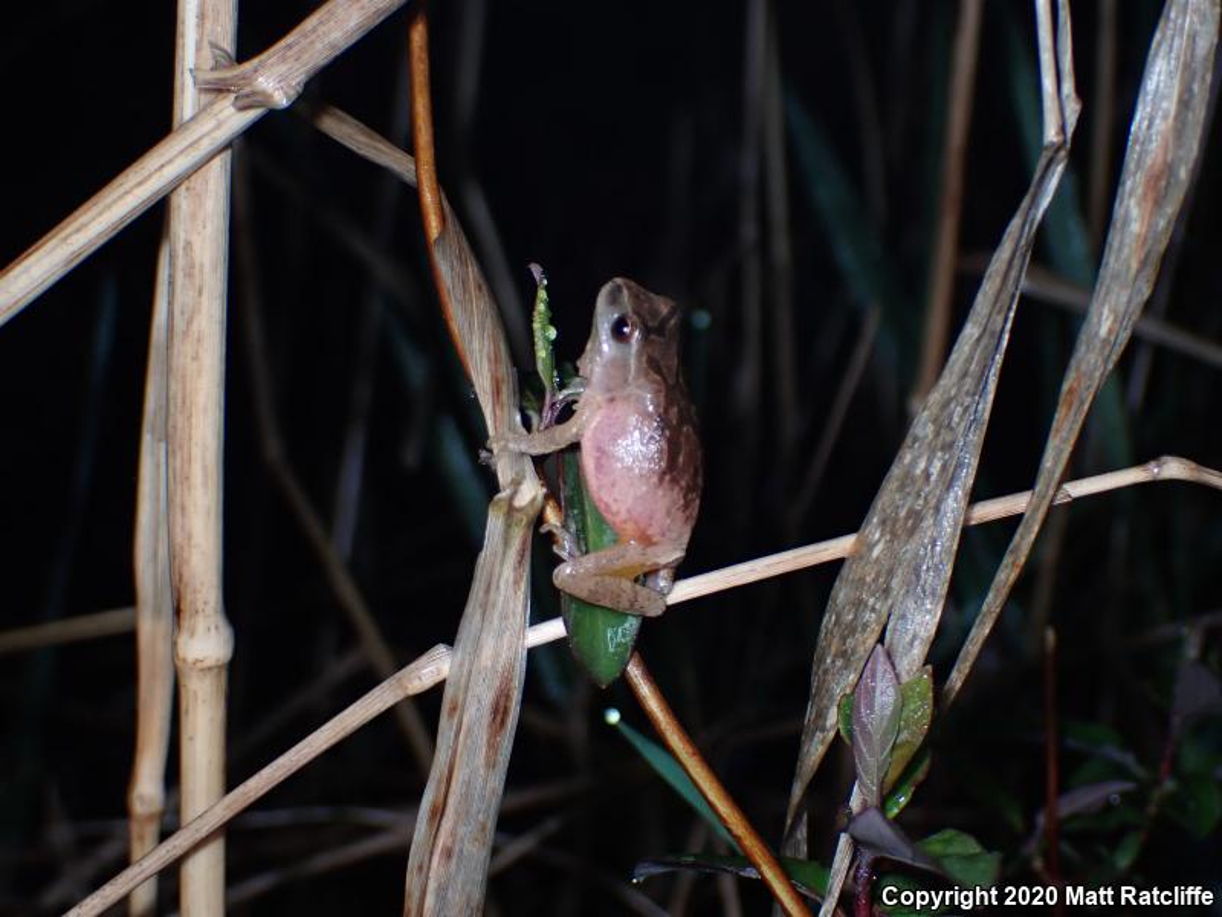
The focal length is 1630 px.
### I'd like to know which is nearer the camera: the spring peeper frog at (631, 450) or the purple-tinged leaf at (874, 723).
the purple-tinged leaf

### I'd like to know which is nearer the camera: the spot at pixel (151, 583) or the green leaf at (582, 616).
the green leaf at (582, 616)

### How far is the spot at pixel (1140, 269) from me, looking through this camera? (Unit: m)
0.126m

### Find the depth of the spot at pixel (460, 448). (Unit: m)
0.214m

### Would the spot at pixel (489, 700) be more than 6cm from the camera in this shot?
yes

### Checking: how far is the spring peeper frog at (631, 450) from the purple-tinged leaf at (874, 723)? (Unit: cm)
3.7cm

